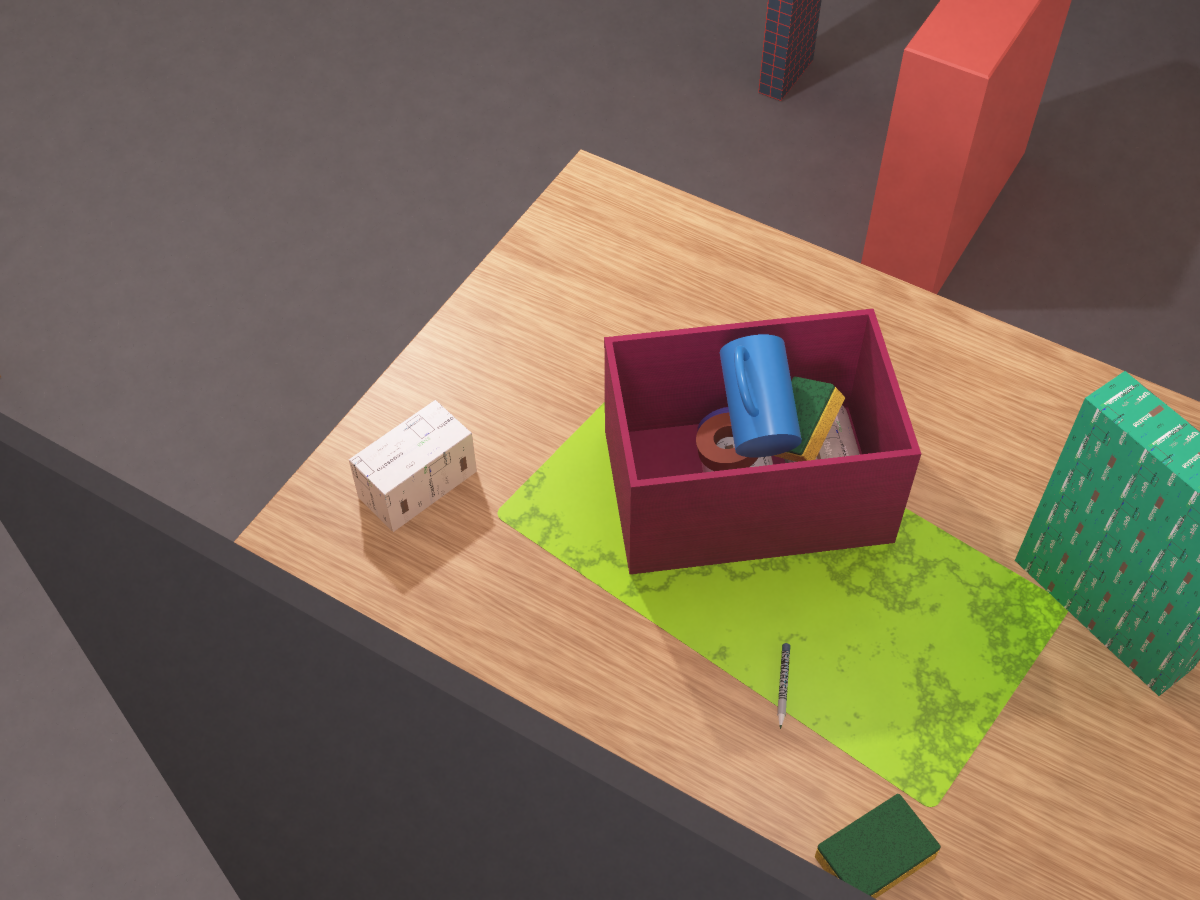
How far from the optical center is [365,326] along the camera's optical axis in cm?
298.7

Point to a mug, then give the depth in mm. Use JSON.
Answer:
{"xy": [760, 396], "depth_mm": 1487}

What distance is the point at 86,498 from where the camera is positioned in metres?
1.081

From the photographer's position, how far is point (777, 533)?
1.548 meters

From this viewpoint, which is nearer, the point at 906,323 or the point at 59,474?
the point at 59,474

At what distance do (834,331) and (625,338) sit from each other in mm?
235

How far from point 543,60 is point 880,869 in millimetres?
2558

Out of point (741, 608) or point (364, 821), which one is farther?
point (741, 608)

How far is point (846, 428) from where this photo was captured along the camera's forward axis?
1598 mm

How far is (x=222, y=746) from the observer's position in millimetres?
1432

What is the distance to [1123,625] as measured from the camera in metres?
1.475

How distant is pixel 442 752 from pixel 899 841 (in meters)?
0.525

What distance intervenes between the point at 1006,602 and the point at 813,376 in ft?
1.089

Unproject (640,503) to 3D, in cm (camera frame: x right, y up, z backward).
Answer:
(4.1, -5.5, -146.4)

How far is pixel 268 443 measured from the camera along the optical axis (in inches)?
110.64

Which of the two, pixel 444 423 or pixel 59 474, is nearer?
pixel 59 474

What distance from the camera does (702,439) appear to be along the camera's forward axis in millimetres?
1565

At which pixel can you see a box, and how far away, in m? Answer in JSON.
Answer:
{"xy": [1126, 531], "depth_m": 1.394}

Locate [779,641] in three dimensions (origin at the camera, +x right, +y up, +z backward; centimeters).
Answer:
(19.2, -20.4, -152.6)
